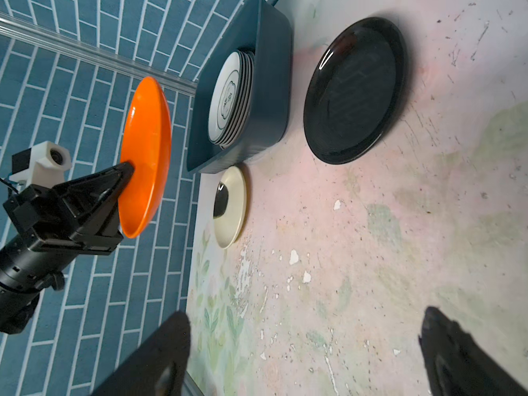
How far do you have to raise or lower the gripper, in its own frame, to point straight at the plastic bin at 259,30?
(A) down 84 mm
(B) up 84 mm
B
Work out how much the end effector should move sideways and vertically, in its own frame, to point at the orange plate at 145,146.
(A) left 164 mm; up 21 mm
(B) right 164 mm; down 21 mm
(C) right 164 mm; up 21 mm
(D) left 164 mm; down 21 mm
D
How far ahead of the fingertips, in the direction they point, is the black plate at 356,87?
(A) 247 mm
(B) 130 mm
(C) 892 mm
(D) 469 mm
A
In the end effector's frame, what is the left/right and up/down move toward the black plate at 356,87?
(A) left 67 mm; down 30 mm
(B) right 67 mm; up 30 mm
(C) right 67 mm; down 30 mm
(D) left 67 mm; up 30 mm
B
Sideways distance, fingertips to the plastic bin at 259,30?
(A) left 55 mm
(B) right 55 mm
A
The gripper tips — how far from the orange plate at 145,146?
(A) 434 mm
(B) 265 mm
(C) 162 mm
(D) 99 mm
B
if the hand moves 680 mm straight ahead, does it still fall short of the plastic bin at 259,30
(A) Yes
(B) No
B
